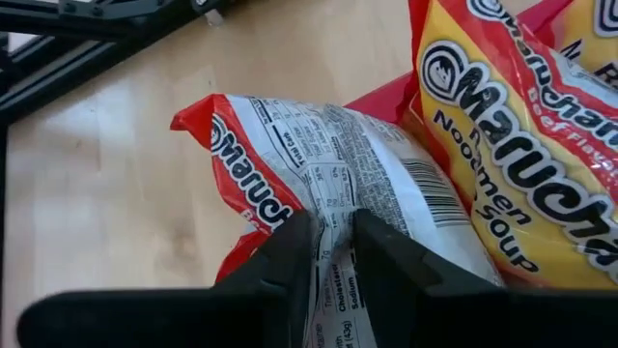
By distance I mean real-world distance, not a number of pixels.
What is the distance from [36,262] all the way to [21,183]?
9.5 centimetres

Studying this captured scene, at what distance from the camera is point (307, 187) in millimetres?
104

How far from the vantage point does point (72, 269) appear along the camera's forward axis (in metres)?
0.287

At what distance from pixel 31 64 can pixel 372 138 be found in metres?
0.405

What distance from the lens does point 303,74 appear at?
0.808 ft

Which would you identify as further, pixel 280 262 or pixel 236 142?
pixel 236 142

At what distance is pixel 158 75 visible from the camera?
0.984ft

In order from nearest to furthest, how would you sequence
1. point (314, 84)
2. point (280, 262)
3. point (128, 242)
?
point (280, 262) < point (314, 84) < point (128, 242)

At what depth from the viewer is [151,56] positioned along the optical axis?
30.9 centimetres

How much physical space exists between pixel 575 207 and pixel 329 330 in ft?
0.272

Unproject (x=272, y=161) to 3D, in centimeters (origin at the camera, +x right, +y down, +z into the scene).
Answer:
(-1.2, -0.4, 10.7)

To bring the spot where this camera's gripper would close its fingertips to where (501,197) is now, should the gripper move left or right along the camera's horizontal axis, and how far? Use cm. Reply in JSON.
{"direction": "right", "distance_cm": 5.6}

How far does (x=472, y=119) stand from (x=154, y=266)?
0.828 ft

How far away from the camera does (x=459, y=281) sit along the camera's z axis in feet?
0.204

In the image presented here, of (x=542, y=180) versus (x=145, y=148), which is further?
(x=145, y=148)

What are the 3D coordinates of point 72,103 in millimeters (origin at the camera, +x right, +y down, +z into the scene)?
(-253, -76, 336)

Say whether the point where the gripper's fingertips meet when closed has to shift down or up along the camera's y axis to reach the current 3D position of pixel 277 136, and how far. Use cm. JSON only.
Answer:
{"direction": "up", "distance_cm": 3.2}

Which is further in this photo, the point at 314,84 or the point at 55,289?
the point at 55,289

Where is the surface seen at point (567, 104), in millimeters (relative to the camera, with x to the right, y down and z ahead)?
(83, -22, 100)

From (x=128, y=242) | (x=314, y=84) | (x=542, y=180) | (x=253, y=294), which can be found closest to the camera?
(x=253, y=294)

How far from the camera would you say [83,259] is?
0.286 metres

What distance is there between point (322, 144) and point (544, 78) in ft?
0.251

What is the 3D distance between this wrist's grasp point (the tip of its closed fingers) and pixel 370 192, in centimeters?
1.7

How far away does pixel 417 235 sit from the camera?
0.347 ft

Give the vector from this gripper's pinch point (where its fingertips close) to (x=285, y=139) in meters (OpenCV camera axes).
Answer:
(-0.019, -0.031, 0.003)

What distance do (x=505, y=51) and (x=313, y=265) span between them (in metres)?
0.095

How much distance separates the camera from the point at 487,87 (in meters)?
0.107
